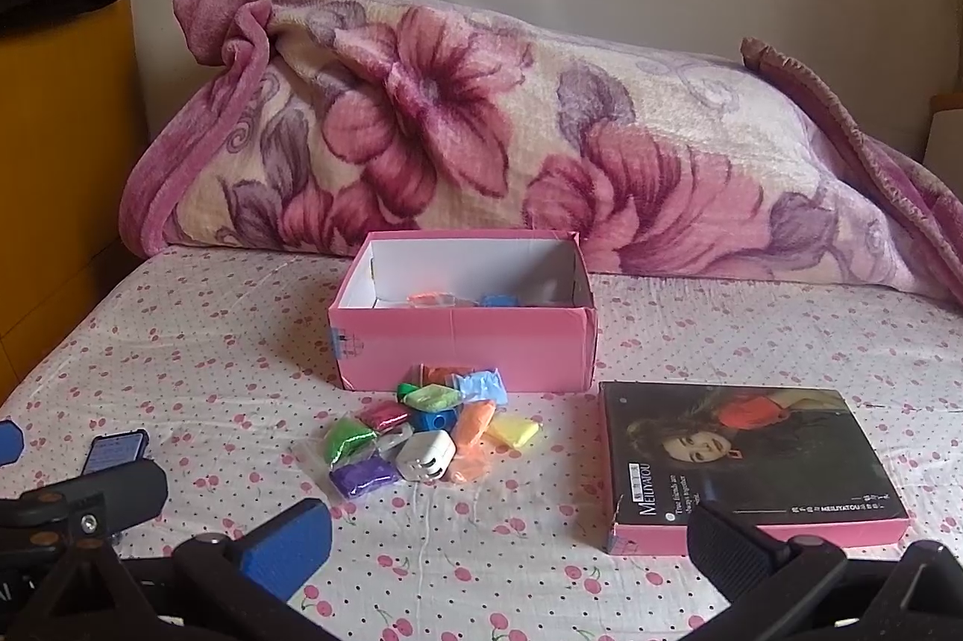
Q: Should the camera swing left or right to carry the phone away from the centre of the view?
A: right
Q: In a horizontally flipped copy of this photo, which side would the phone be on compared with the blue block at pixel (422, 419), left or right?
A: right
